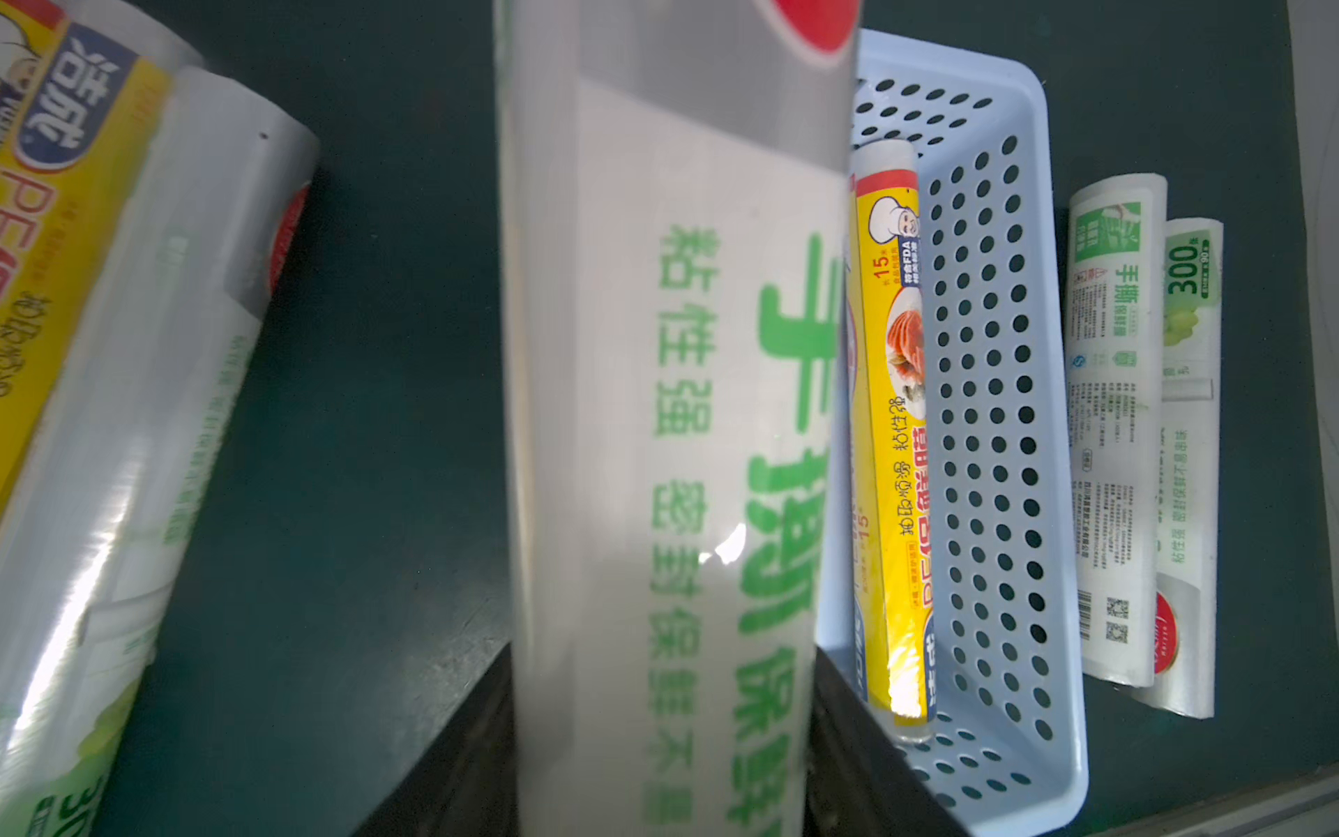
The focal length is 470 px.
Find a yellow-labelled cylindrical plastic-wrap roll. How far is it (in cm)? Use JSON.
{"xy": [886, 347], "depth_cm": 25.6}
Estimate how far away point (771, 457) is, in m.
0.062
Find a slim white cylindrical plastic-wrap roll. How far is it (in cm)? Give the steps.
Location: (1118, 210)
Endpoints: (1105, 678), (1117, 176)
Size in the image = √((1117 − 1105)² + (678 − 176)²) = 502 px
Actual size ≈ 30.1 cm
Depth = focal length × actual size ÷ size in the image = 470 × 30.1 ÷ 502 = 28.2 cm
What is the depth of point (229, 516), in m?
0.212
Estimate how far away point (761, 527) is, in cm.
6.2
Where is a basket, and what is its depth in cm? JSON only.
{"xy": [1001, 765], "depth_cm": 23.8}
